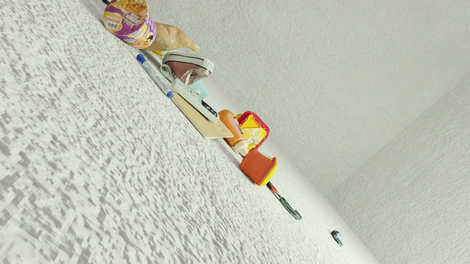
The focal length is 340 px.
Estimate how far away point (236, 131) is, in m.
0.944
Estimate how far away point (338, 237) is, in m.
1.353
